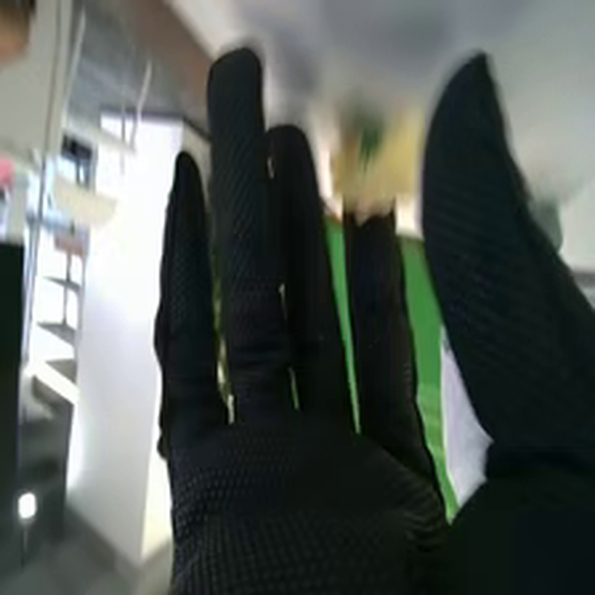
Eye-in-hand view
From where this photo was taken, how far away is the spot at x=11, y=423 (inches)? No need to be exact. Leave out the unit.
25
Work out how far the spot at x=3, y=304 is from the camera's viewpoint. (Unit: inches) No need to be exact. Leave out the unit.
24
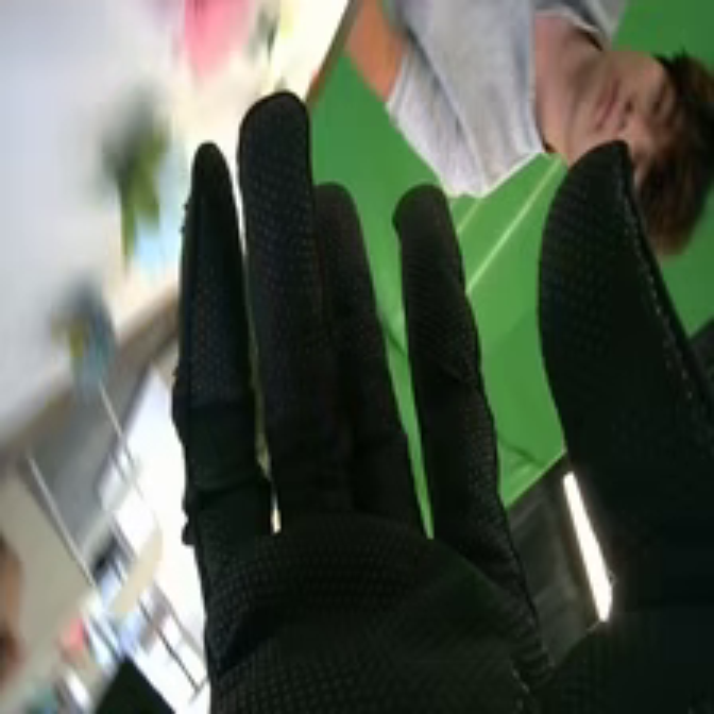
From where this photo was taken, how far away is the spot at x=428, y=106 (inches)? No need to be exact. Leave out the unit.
27
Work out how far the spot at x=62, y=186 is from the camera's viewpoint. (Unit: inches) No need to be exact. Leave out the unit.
7
